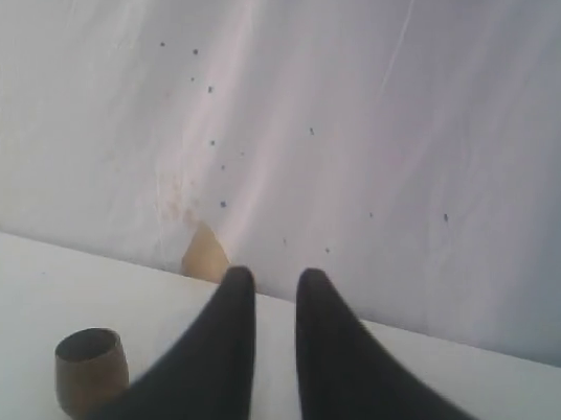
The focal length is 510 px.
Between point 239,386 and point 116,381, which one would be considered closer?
point 239,386

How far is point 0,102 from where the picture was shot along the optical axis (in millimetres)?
1087

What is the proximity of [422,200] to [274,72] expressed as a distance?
0.283 metres

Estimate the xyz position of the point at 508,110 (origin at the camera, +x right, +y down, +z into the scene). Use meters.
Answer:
(0.271, -0.120, 0.621)

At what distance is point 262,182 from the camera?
2.693 feet

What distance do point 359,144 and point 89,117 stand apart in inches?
21.26

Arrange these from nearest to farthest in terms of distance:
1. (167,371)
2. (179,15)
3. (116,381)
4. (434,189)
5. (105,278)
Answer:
(167,371), (116,381), (434,189), (179,15), (105,278)

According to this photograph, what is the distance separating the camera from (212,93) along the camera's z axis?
2.703ft

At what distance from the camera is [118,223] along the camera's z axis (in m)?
1.014

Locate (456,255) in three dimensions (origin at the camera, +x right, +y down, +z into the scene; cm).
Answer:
(23.3, 6.0, 69.4)

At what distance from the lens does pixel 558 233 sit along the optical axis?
62.7 centimetres

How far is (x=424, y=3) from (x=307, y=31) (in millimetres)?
164

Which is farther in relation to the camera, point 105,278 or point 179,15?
point 105,278

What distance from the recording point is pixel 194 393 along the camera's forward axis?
0.070 metres

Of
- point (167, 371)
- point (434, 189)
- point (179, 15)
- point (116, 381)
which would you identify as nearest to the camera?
point (167, 371)

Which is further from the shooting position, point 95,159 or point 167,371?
point 95,159

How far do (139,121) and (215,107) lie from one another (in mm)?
170

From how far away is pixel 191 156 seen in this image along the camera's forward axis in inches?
34.68

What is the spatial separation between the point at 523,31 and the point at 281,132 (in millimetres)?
346

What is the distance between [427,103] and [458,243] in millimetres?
189

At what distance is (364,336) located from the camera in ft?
0.294

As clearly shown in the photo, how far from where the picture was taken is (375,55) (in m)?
0.681

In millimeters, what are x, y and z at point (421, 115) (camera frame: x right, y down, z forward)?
(183, -123, 671)
